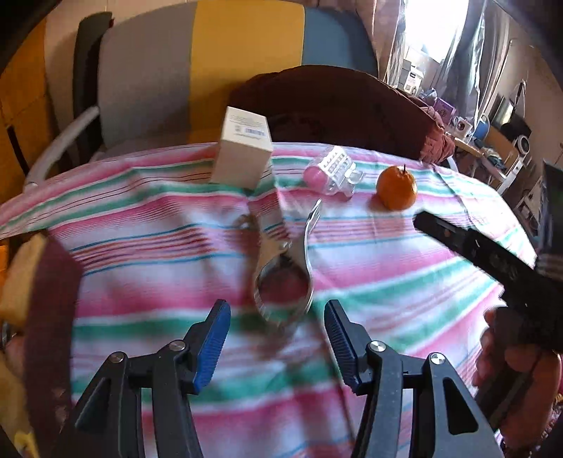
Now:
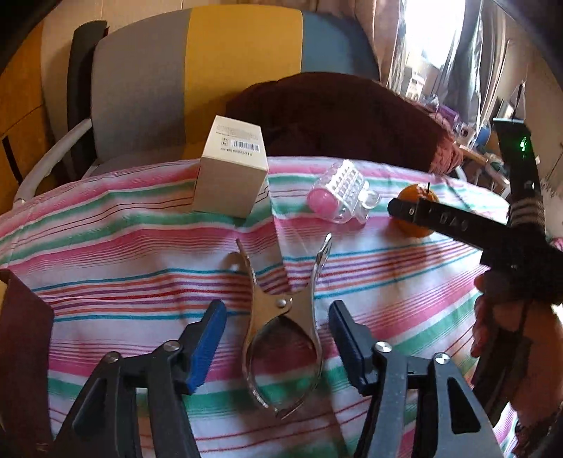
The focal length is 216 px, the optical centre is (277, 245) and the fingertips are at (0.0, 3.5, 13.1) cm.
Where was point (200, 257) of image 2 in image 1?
[218, 217]
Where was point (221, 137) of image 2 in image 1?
[234, 125]
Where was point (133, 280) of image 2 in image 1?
[161, 234]
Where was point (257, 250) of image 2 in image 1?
[264, 213]
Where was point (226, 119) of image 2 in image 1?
[236, 109]
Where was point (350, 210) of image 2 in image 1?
[337, 184]
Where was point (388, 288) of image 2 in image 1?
[369, 246]
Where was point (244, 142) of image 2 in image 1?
[253, 129]
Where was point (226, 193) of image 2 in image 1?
[238, 169]
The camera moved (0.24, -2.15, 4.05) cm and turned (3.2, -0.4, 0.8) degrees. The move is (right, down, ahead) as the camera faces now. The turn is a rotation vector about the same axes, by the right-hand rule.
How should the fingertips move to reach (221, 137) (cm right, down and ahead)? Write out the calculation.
Same point in image 1: (234, 125)
Lens distortion: large, but it has little effect on this depth
Without the rotation = (234, 125) rotated by (-3.2, 0.4, -0.8) degrees = (235, 141)
Shift in x = 235 - 221 = 14 px
Pixels from centre = 235 - 277 = -42 px
Depth = (focal length * move right - pixels from centre * move ahead) / shift = (216 * 0.24 - (-42) * 4.05) / 14 = (51.84 - (-170.1)) / 14 = 221.94 / 14 = 15.9 cm
Right of the camera ≈ -4.6 cm
Down from the camera ≈ -8.9 cm
Offset = (right, down, depth) - fingertips = (-4.6, -8.9, 15.9) - (0.0, 3.5, 13.1) = (-4.6, -12.4, 2.8) cm
Between the fingers? no
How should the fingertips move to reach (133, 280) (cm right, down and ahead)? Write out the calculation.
Same point in image 1: (161, 234)
Lens distortion: too large to triangulate
Depth by eye ≈ 11.9 cm
Right of the camera ≈ -9.5 cm
Down from the camera ≈ 2.3 cm
Offset = (right, down, depth) - fingertips = (-9.5, 2.3, 11.9) - (0.0, 3.5, 13.1) = (-9.5, -1.2, -1.2) cm
Between the fingers? no
